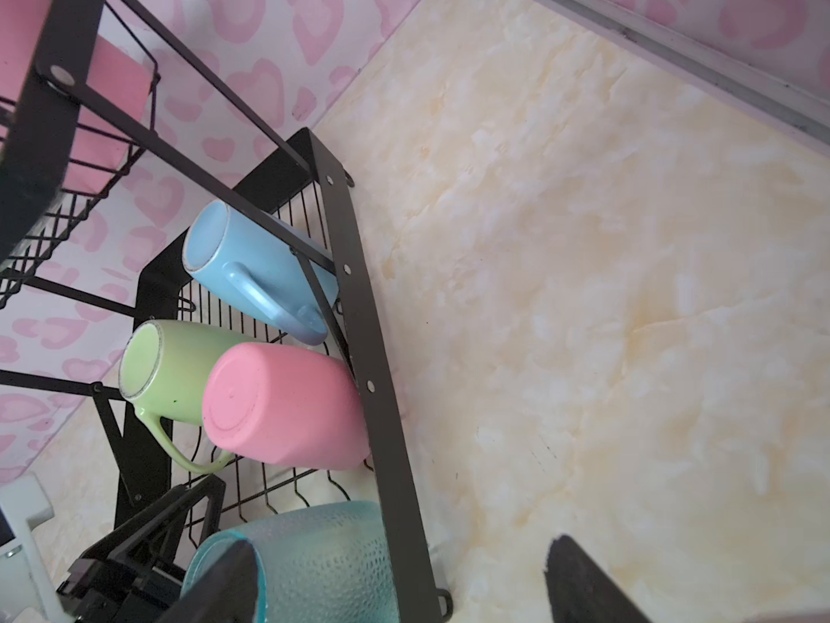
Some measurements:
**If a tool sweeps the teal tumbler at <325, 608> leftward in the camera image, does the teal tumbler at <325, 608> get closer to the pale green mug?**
yes

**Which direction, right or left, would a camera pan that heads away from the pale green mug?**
right

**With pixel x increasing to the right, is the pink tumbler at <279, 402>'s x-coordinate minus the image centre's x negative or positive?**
negative

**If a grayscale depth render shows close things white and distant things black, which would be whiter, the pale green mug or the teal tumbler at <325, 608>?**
the teal tumbler

